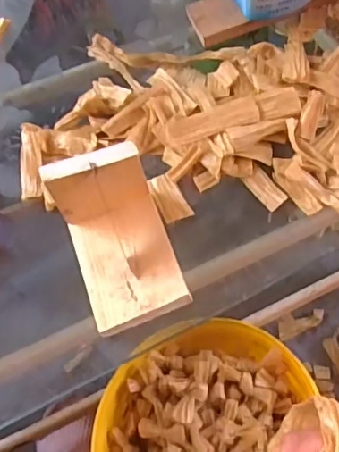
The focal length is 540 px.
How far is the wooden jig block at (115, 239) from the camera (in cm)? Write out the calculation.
Endpoints: (85, 153), (147, 320)
True size ≈ 14.3 cm
Size in the image = √((147 − 85)² + (320 − 153)²) = 178 px
Depth = focal length × true size ÷ size in the image = 540 × 14.3 ÷ 178 = 43.4 cm
